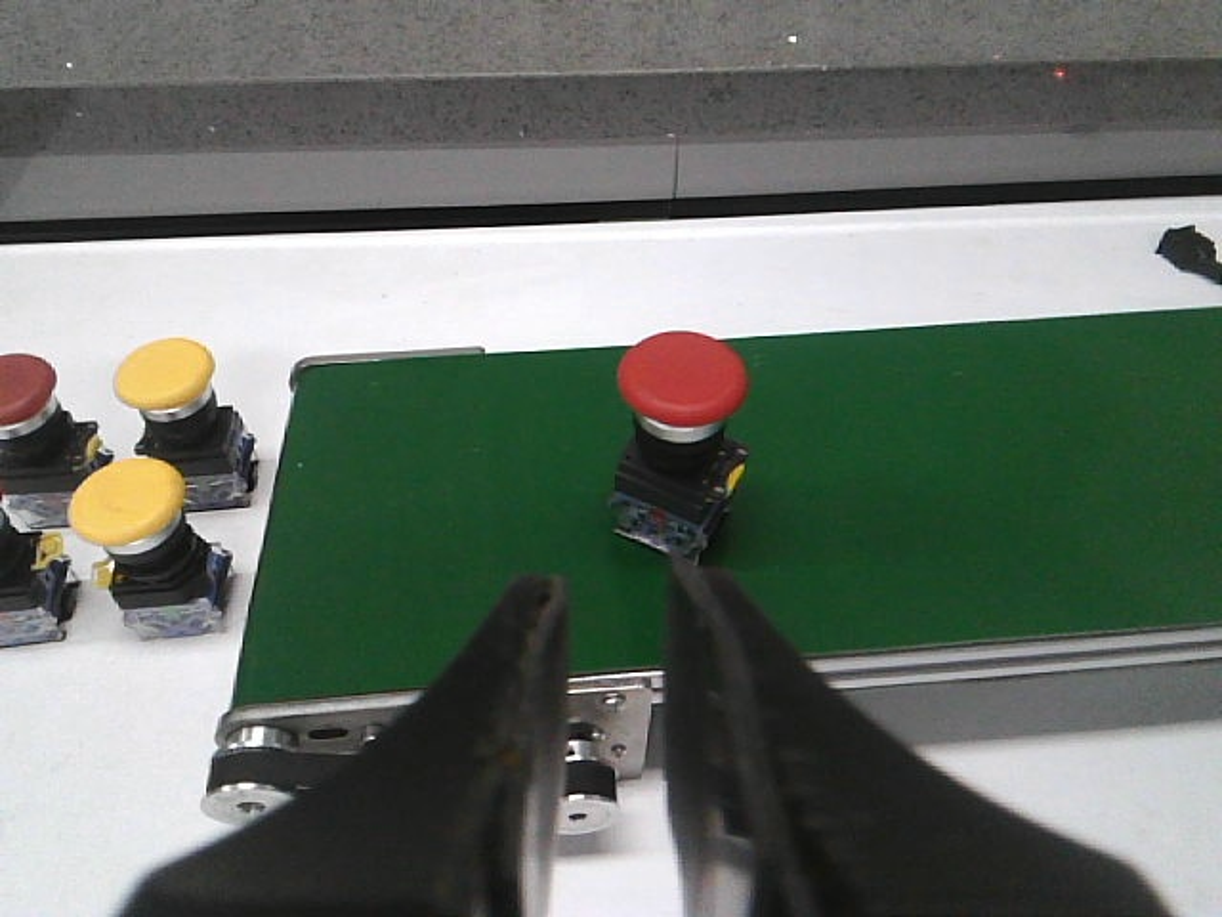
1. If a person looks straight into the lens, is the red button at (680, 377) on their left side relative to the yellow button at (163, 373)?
yes
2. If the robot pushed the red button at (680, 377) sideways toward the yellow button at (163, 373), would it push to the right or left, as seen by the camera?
left
